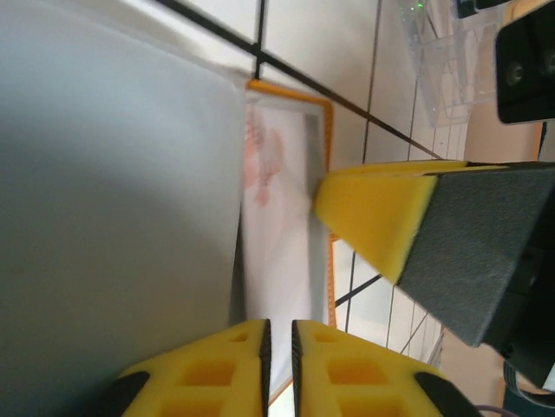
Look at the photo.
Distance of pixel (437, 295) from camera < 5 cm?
no
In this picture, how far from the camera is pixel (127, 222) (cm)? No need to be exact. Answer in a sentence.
From the look of it, pixel (127, 222) is 7 cm from the camera.
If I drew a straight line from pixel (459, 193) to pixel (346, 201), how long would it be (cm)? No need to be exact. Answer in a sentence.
Measured point to point, pixel (459, 193) and pixel (346, 201) are 3 cm apart.
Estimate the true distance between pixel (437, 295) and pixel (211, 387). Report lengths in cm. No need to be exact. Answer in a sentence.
A string stretched from pixel (437, 295) to pixel (211, 387) would measure 8 cm.
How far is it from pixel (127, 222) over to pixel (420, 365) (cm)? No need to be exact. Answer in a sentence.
Taking depth into account, pixel (127, 222) and pixel (420, 365) are 6 cm apart.
